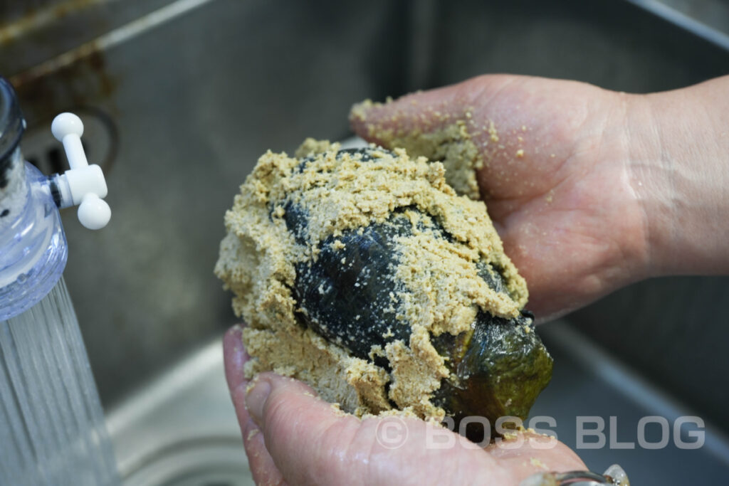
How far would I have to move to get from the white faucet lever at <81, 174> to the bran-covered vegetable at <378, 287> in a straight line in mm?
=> My estimate is 103 mm.
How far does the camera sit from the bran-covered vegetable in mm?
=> Approximately 357 mm.
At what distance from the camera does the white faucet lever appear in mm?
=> Roughly 330 mm from the viewpoint.
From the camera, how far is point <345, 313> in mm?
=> Somewhere near 362 mm.
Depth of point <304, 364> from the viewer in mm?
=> That's 391 mm.
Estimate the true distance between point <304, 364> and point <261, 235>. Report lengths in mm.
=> Just about 50 mm.
